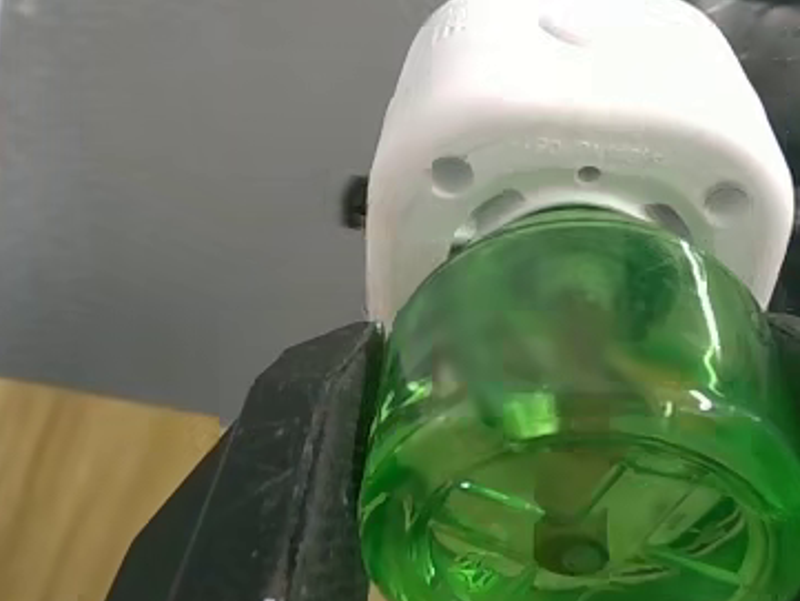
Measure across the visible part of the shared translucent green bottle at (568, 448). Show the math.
Physical size ≈ 4.1 cm
Edge pixels: (359, 516), (779, 381)
Size in pixels = √((779 - 359)² + (516 - 381)²) = 441 px
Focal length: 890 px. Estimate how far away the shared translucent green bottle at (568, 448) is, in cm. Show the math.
Distance from the camera = focal length × physical size / size in pixels = 890 × 4.1 / 441 = 8.3 cm
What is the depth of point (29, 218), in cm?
62.7
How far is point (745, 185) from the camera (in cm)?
10.9
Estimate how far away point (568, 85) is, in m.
0.107
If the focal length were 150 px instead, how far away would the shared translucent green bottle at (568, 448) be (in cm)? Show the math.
Distance from the camera = focal length × physical size / size in pixels = 150 × 4.1 / 441 = 1.4 cm
